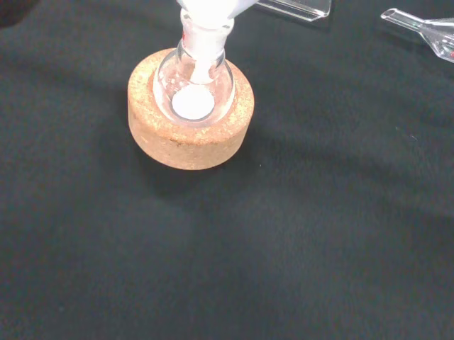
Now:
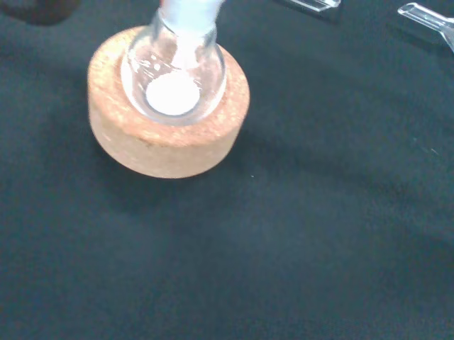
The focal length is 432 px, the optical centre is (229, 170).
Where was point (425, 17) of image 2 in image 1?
[405, 20]
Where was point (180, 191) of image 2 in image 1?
[203, 180]
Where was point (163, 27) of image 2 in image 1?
[184, 53]
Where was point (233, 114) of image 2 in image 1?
[241, 116]
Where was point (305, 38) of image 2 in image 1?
[300, 46]
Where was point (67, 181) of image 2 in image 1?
[116, 176]
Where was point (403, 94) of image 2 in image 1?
[387, 90]
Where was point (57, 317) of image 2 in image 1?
[119, 276]
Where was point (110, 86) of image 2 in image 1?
[145, 100]
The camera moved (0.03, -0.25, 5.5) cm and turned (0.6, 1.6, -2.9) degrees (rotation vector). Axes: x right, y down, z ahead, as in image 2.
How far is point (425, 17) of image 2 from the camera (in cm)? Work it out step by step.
In image 1: (405, 20)
Lens distortion: small
Without the rotation = (405, 20) rotated by (-0.6, -1.6, 2.9) degrees = (398, 35)
Shift in x = 398 - 425 = -27 px
Pixels from centre = 398 - 229 = 169 px
Depth = (focal length * move right - pixels from centre * move ahead) / shift = (432 * 0.03 - 169 * 5.5) / (-27) = (12.96 - 929.5) / (-27) = -916.54 / (-27) = 33.9 cm
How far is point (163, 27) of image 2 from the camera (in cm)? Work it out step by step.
In image 1: (184, 53)
Lens distortion: small
Without the rotation = (184, 53) rotated by (-0.6, -1.6, 2.9) degrees = (178, 55)
Shift in y = 55 - 27 = 28 px
Pixels from centre = 55 - 170 = -115 px
Depth = (focal length * move down - pixels from centre * move ahead) / shift = (432 * (-0.25) - (-115) * 5.5) / 28 = (-108 - (-632.5)) / 28 = 524.5 / 28 = 18.7 cm
